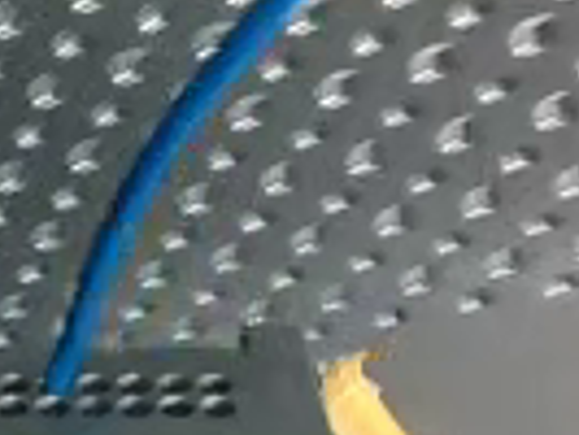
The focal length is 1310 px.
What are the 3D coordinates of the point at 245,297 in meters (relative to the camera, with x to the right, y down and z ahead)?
(-0.011, 0.020, 0.331)

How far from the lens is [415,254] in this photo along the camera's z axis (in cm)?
32.0

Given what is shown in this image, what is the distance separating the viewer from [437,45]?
0.924ft

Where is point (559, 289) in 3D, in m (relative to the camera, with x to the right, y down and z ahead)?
(0.063, 0.017, 0.325)

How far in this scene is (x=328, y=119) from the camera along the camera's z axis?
29.4 cm

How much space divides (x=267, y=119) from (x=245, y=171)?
0.01 metres

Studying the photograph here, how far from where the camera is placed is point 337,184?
12.05 inches

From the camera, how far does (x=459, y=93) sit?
0.29m

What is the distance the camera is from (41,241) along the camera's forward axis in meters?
0.32

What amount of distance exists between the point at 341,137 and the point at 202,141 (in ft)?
0.10

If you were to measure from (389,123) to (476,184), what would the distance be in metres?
0.03

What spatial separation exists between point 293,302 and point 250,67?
0.235 feet

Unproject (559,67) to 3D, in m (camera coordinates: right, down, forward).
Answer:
(0.055, -0.031, 0.284)

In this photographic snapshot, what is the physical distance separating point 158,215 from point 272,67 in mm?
50

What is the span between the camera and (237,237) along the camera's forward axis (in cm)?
31.7

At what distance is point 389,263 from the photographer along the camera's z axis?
1.054 feet

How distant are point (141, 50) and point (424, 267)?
0.09 meters

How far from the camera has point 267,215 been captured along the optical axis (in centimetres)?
31.7
